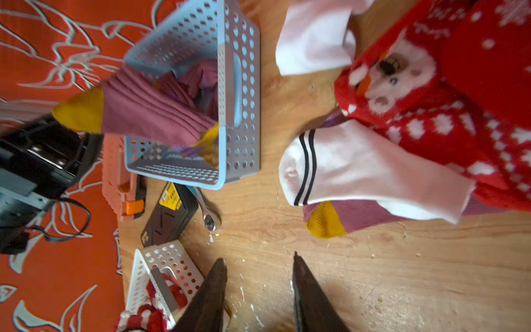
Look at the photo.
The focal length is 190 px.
> Please report the distance between the fingertips and the basket @ (238, 161).
[1] 14 cm
[2] 7 cm
[1]
> How deep is the red snowman sock @ (416, 86) relative to the fingertips, in the gripper's pointing direction?
[1] 1 cm
[2] 2 cm
[3] 8 cm
[4] 4 cm
[3]
> Tell me which way, left or right, the TCP should go for the red snowman sock @ (416, 86).
[1] left
[2] right
[2]
> Would the gripper still be short of the purple sock @ (324, 220) after advancing 20 cm in the direction it points?
[1] Yes
[2] No
[2]
> Test item: indicate whether the purple sock @ (324, 220) is located left or right of the gripper.
[1] left
[2] right
[2]
